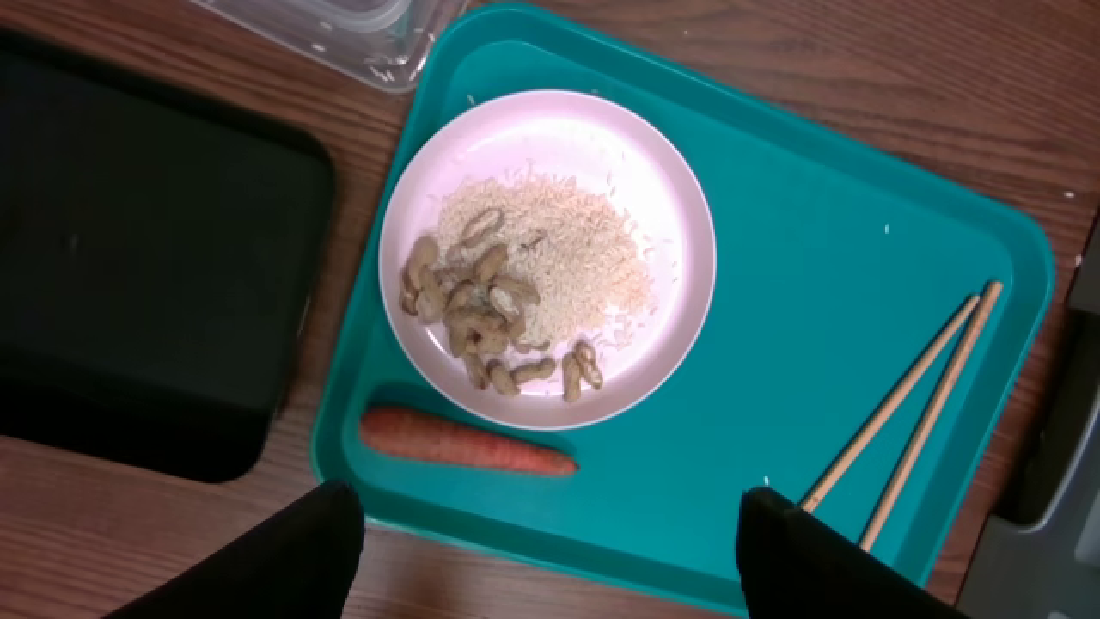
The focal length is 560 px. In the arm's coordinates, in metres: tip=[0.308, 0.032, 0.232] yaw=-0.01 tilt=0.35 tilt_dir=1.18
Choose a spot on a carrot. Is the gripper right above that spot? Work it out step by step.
Carrot: pixel (403, 432)
Spot straight below the gripper: (498, 322)
Offset right in the picture: about -0.052 m
Offset up in the picture: about -0.061 m
Picture right, in the arm's axes = (cos(yaw), sin(yaw)) = (cos(-0.01), sin(-0.01)) = (1.000, -0.010)
Picture up, in the arm's axes = (-sin(yaw), cos(yaw)) = (0.010, 1.000)
Move = offset right * picture right + offset up * picture up = -0.052 * (1.000, -0.010) + (-0.061) * (0.010, 1.000) = (-0.053, -0.060) m
Target = tip + move = (0.308, 0.032) + (-0.053, -0.060) = (0.255, -0.028) m
Distance to move = sqrt((-0.053)^2 + (-0.060)^2) = 0.080 m
Lined up (within 0.02 m)? 0.080 >= 0.02, so no
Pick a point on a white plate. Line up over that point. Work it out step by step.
White plate: pixel (547, 131)
Spot straight below the gripper: (498, 322)
Offset right in the picture: about 0.028 m
Offset up in the picture: about 0.104 m
Picture right, in the arm's axes = (cos(yaw), sin(yaw)) = (cos(-0.01), sin(-0.01)) = (1.000, -0.010)
Picture up, in the arm's axes = (-sin(yaw), cos(yaw)) = (0.010, 1.000)
Move = offset right * picture right + offset up * picture up = 0.028 * (1.000, -0.010) + 0.104 * (0.010, 1.000) = (0.029, 0.104) m
Target = tip + move = (0.308, 0.032) + (0.029, 0.104) = (0.337, 0.136) m
Distance to move = sqrt(0.029^2 + 0.104^2) = 0.108 m
Lined up already (within 0.02 m)? 0.108 >= 0.02, so no
